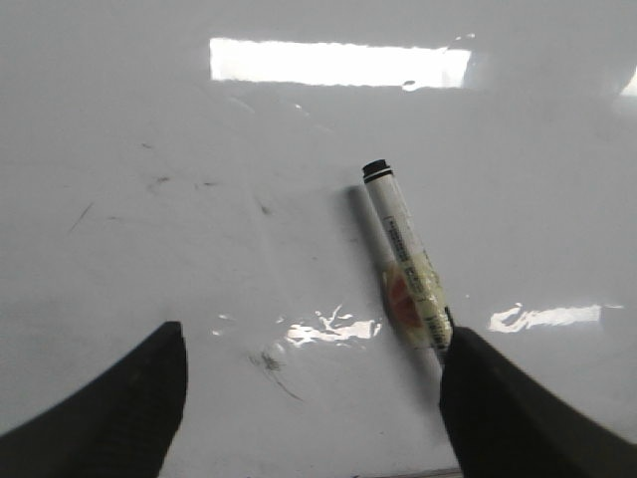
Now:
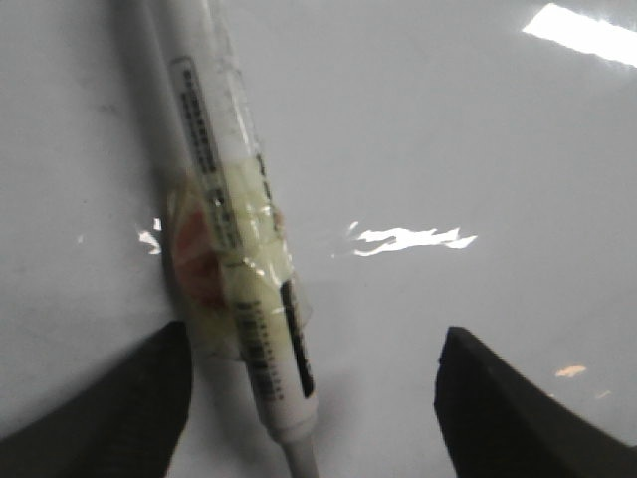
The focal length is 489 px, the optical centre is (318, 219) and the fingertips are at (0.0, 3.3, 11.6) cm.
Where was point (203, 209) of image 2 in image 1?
[403, 277]
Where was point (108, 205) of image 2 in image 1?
[359, 281]
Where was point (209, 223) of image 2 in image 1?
[407, 283]
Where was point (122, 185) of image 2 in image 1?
[363, 272]
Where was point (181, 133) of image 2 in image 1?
[389, 246]
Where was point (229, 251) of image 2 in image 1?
[418, 294]
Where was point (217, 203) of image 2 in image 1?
[410, 273]
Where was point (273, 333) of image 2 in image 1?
[445, 329]
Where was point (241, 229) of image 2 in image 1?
[423, 283]
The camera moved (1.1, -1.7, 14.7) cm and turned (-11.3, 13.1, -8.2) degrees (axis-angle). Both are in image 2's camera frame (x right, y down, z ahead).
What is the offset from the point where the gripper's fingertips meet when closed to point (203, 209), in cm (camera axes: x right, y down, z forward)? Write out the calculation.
Same point in image 1: (403, 277)
Lens distortion: small
Corrected for the turn = (403, 277) rotated by (11.3, -13.1, 8.2) degrees = (288, 183)
Parallax in x = 288 - 203 = 85 px
Pixels from centre = 288 - 318 = -30 px
Depth = (focal length * move right - pixels from centre * move ahead) / parallax = (489 * 1.1 - (-30) * 14.7) / 85 = (537.9 - (-441)) / 85 = 978.9 / 85 = 11.5 cm
Right of the camera = (x - centre x) * depth / focal length = (203 - 318) * 11.5 / 489 = -2.7 cm
Down from the camera = (y - centre y) * depth / focal length = (209 - 219) * 11.5 / 489 = -0.2 cm
Offset = (right, down, depth) - fingertips = (-2.7, -0.2, 11.5) - (0.0, 3.3, 11.6) = (-2.7, -3.5, -0.1) cm
Between the fingers? no
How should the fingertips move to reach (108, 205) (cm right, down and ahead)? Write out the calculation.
Same point in image 1: (359, 281)
Lens distortion: small
Corrected for the turn = (359, 281) rotated by (11.3, -13.1, 8.2) degrees = (244, 181)
Parallax in x = 244 - 108 = 136 px
Pixels from centre = 244 - 318 = -74 px
Depth = (focal length * move right - pixels from centre * move ahead) / parallax = (489 * 1.1 - (-74) * 14.7) / 136 = (537.9 - (-1087.8)) / 136 = 1625.7 / 136 = 12.0 cm
Right of the camera = (x - centre x) * depth / focal length = (108 - 318) * 12.0 / 489 = -5.2 cm
Down from the camera = (y - centre y) * depth / focal length = (205 - 219) * 12.0 / 489 = -0.3 cm
Offset = (right, down, depth) - fingertips = (-5.2, -0.3, 12.0) - (0.0, 3.3, 11.6) = (-5.2, -3.6, 0.4) cm
Between the fingers? no
